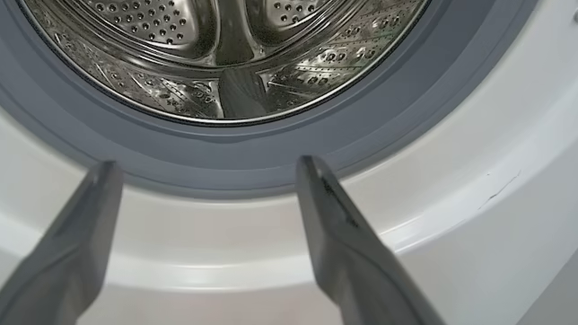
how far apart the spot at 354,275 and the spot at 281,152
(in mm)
Roughly 222 mm.

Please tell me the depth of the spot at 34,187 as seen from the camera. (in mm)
Roughly 255 mm.

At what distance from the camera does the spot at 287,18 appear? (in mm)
Roughly 522 mm.

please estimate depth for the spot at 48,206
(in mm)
Roughly 267 mm.

